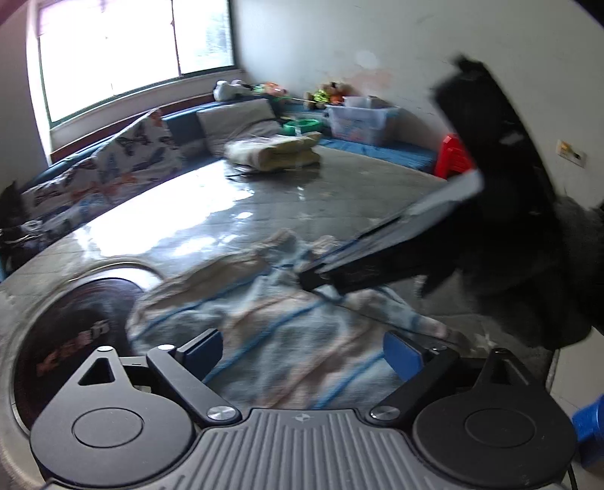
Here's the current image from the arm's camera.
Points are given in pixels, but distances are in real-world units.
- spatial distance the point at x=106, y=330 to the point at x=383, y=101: 2.00 m.
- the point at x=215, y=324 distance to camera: 0.20 m.
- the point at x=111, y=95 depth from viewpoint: 1.82 m.
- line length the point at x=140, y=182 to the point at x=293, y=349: 1.78 m.
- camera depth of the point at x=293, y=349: 0.18 m.
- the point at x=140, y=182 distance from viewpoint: 1.51 m.
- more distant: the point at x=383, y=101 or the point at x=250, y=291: The point at x=383, y=101.
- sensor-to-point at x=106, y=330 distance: 0.24 m.
